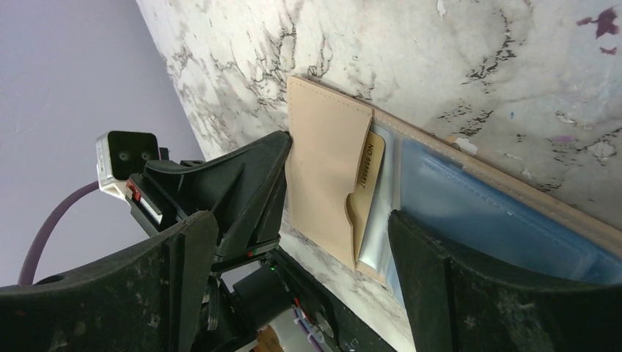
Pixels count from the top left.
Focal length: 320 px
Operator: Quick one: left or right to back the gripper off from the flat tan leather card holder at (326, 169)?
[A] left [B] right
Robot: A
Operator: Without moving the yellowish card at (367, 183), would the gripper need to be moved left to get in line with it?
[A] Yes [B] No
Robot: B
